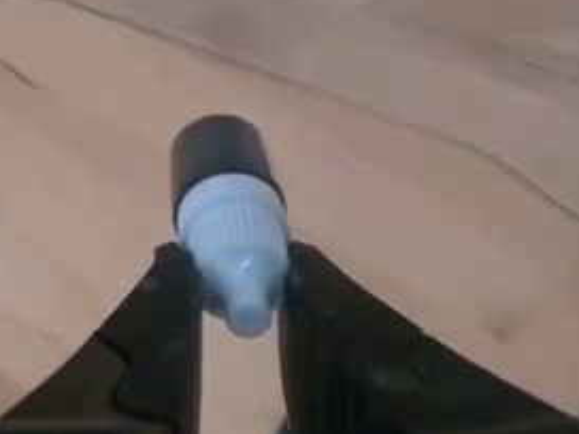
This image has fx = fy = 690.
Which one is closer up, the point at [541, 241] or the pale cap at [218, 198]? pale cap at [218, 198]
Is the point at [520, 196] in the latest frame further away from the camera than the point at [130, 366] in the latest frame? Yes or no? yes
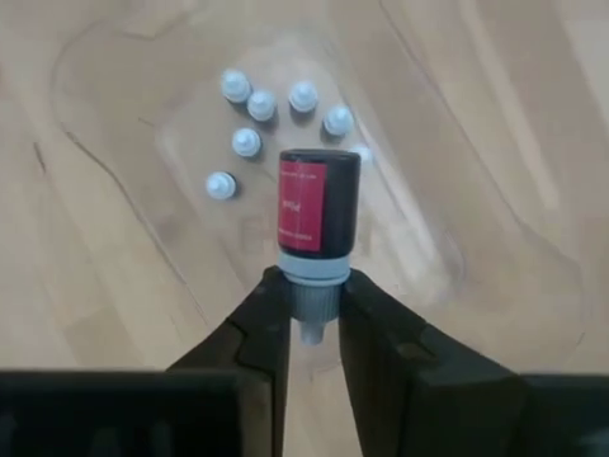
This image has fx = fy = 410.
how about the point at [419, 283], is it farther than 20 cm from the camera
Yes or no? yes
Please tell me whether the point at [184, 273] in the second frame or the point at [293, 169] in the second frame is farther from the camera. point at [184, 273] in the second frame
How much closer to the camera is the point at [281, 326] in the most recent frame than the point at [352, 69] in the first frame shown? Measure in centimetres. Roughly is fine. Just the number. 21
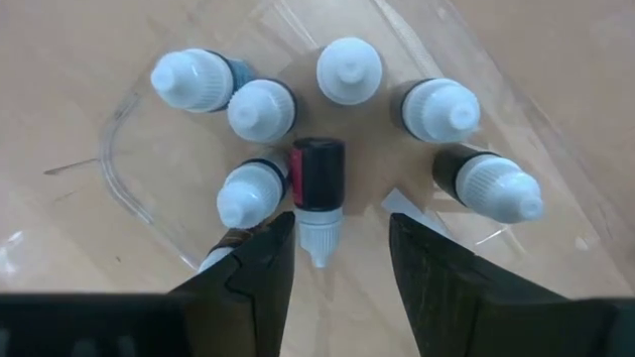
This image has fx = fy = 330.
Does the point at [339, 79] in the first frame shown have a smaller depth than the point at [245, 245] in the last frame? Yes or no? no
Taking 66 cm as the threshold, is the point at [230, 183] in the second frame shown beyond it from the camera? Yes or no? no
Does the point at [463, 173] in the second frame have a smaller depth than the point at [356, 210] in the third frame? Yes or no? no
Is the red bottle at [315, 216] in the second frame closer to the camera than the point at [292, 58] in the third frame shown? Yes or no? yes
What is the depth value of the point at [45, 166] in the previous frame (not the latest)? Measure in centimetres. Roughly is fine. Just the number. 30
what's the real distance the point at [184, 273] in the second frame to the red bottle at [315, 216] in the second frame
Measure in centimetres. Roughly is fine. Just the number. 23
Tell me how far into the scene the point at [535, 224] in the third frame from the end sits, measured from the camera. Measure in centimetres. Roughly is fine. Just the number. 28
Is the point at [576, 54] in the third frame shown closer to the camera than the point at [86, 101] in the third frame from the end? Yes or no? yes
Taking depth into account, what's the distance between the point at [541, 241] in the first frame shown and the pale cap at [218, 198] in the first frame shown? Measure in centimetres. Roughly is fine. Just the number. 21
